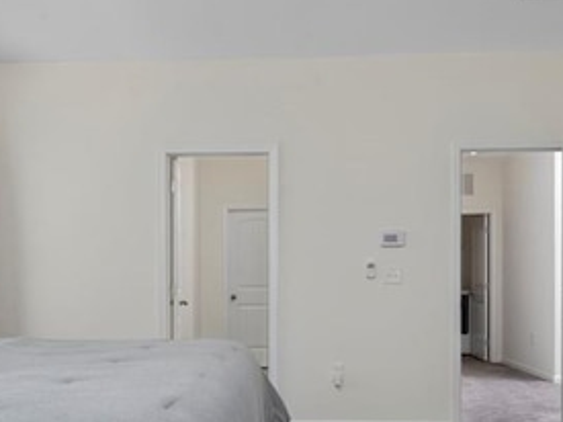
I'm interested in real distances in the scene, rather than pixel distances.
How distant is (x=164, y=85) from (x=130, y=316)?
1.73 metres

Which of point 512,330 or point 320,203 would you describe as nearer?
point 320,203

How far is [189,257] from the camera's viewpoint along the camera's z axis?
6.97m

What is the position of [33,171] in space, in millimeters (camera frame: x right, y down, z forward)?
(-1865, -276, 4324)

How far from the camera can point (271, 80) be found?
4374 mm

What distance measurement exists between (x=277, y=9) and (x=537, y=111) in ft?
6.66

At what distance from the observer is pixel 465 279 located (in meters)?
9.03

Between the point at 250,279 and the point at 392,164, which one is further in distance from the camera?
the point at 250,279

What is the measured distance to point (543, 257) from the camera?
21.9 ft

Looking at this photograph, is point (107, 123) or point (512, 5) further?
point (107, 123)

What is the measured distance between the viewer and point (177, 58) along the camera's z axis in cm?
436

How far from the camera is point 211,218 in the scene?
23.9 ft

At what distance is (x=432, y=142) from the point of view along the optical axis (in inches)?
169

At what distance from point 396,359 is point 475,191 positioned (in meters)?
4.48

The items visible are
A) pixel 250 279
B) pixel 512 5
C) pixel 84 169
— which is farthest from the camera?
pixel 250 279

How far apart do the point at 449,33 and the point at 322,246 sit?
5.40ft

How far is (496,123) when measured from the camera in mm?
4286

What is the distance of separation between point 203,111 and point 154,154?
483mm

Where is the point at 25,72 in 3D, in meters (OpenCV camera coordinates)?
(-1.93, -1.00, 4.42)

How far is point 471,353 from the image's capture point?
8.51m

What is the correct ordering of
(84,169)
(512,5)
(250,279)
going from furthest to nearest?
(250,279) → (84,169) → (512,5)

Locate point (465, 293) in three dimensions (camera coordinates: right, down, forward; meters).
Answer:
(2.86, 1.33, 8.90)

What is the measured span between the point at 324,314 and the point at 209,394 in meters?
2.79
